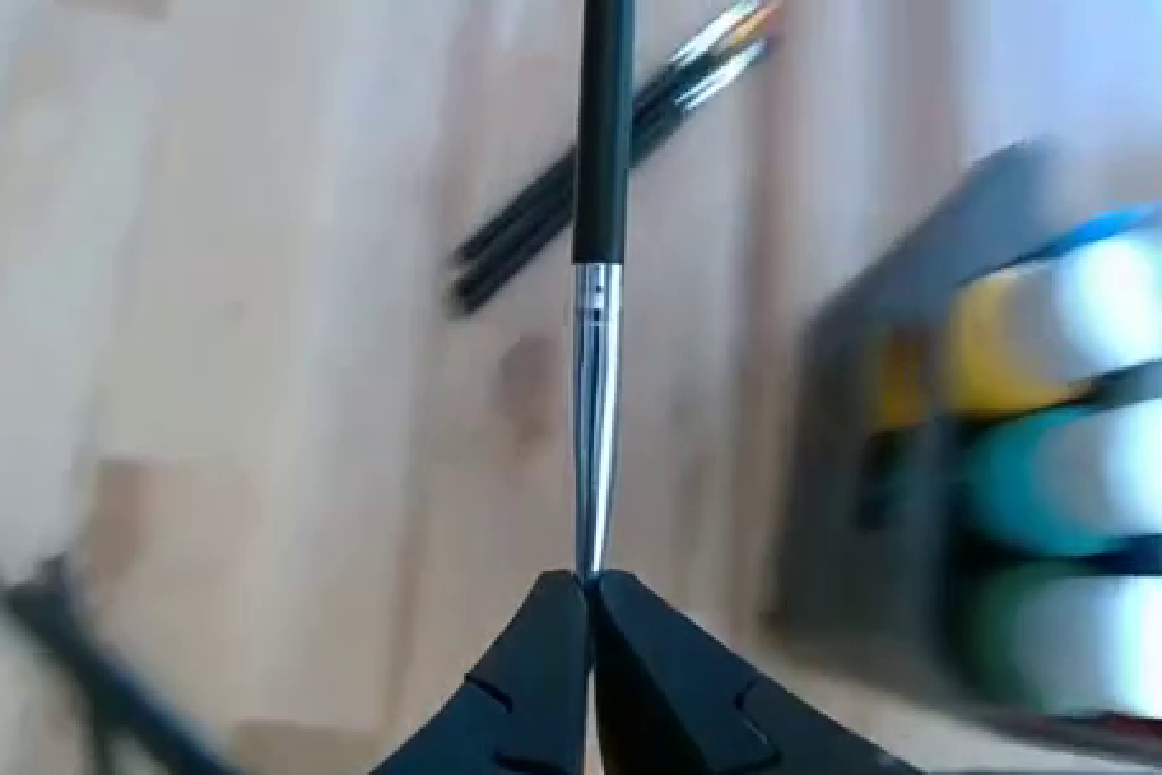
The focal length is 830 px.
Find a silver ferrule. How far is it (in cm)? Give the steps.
Location: (595, 396)
Edges: (591, 580), (599, 264)
Span in pixels = √((599 − 591)² + (580 − 264)²) = 316 px
Real span ≈ 3.9 cm
Depth = focal length × real span / span in pixels = 830 × 3.9 / 316 = 10.2 cm
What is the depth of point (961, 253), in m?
0.187
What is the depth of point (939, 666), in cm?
17.1
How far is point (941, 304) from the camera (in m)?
0.186
